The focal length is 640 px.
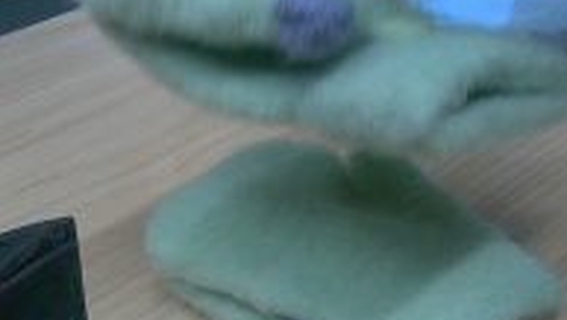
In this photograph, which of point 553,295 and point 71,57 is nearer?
point 553,295

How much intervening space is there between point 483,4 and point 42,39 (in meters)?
0.304

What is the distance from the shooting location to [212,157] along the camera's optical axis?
0.907 feet

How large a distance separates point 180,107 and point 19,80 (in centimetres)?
13.7

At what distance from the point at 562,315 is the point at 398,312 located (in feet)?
0.157

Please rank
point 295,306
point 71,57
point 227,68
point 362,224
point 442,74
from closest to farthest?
point 442,74 → point 227,68 → point 295,306 → point 362,224 → point 71,57

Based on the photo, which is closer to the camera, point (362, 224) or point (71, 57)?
point (362, 224)

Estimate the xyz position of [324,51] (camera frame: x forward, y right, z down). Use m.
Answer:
(0.127, 0.008, -0.021)

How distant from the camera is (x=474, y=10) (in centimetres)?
34.4

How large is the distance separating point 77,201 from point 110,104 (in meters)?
0.095

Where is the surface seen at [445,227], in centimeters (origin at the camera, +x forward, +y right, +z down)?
(17.6, 4.6, 1.9)

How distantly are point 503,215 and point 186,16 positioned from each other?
0.405 ft

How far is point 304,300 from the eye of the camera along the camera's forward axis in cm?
16.3

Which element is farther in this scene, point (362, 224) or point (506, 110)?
point (362, 224)

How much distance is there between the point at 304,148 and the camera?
0.216 m

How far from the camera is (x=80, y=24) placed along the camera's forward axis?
1.613ft

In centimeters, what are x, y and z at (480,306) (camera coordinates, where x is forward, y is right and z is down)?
(14.9, 4.8, 3.6)

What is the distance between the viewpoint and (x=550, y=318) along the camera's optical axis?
0.163 meters

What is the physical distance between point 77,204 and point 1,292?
198 mm

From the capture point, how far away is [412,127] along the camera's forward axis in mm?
120

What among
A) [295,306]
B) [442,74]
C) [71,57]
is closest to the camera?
[442,74]

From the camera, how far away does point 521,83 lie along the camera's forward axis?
13.0 centimetres

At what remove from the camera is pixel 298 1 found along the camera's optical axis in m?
0.126
